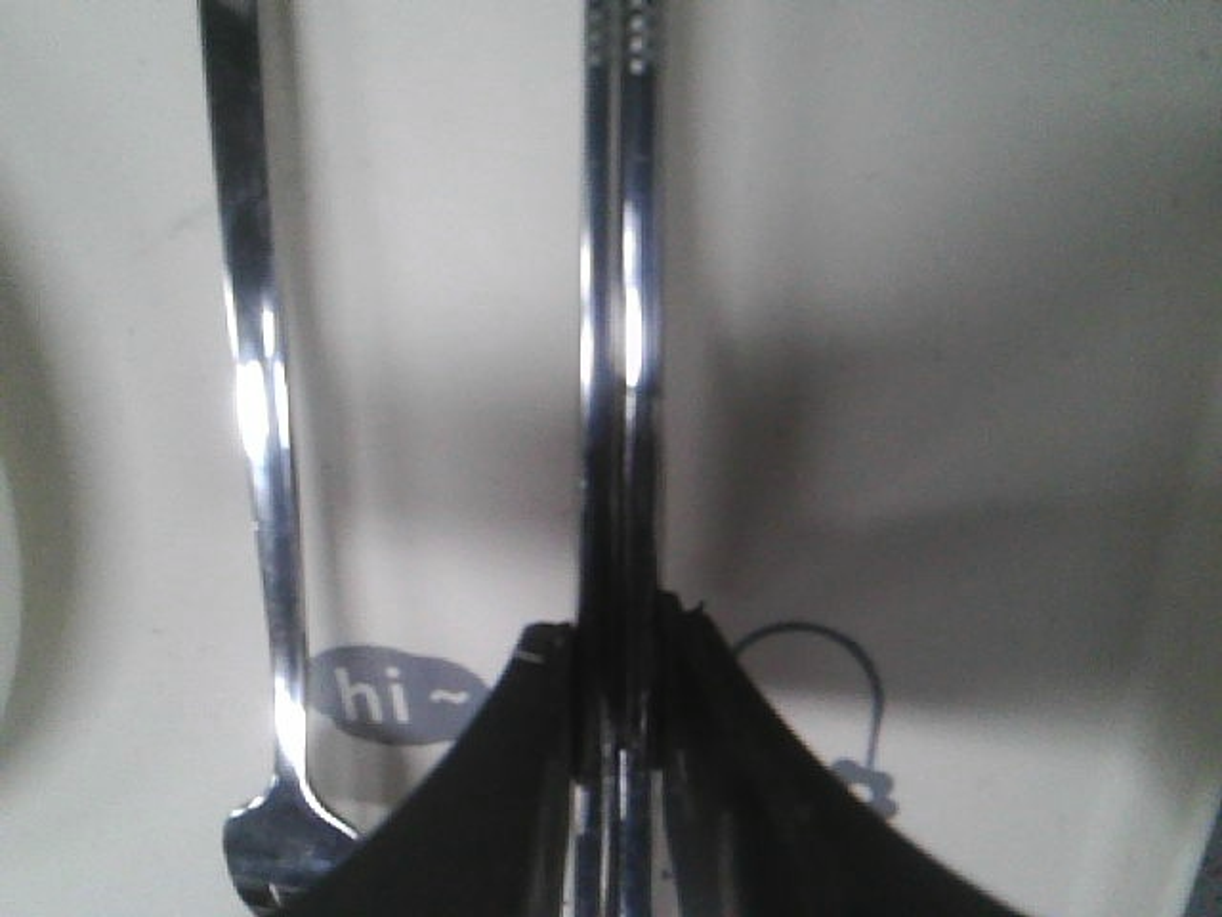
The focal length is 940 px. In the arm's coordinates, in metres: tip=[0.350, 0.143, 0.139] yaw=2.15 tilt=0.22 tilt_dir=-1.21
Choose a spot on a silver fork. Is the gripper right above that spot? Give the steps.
Silver fork: pixel (287, 841)
Spot straight below the gripper: (636, 674)
Offset right in the picture ≈ -0.055 m
Offset up in the picture ≈ -0.035 m
Picture right, in the arm's axes = (cos(yaw), sin(yaw)) = (cos(2.15), sin(2.15)) = (-0.547, 0.837)
Picture up, in the arm's axes = (-sin(yaw), cos(yaw)) = (-0.837, -0.547)
Move = offset right × picture right + offset up × picture up = -0.055 × (-0.547, 0.837) + (-0.035) × (-0.837, -0.547) = (0.059, -0.027) m
Goal = tip + move = (0.350, 0.143) + (0.059, -0.027) = (0.409, 0.116) m
Length of the move = √(0.059² + (-0.027)²) = 0.065 m
Lined up (within 0.02 m)? 0.065 ≥ 0.02, so no
